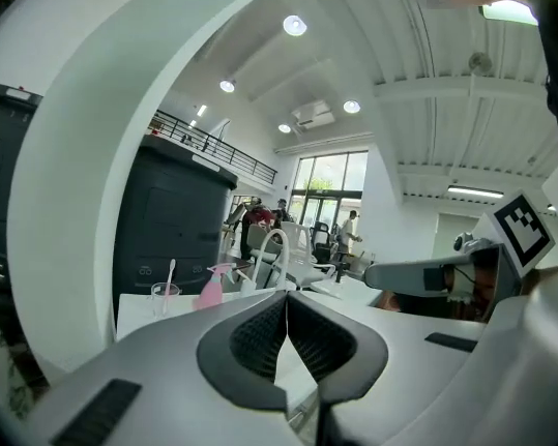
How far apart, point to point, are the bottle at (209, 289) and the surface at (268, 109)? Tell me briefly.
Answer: Best guess: 7.30 m.
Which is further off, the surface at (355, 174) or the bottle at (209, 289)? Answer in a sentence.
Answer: It's the surface at (355, 174).
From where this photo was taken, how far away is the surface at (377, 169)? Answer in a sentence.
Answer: That's 4.59 m.
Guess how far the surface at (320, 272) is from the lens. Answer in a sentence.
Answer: The depth is 1.50 m.
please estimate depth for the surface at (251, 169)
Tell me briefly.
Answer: Roughly 6.82 m.
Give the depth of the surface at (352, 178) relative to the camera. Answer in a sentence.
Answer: Its depth is about 5.39 m.
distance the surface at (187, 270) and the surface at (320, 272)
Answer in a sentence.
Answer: They're about 1.23 m apart.
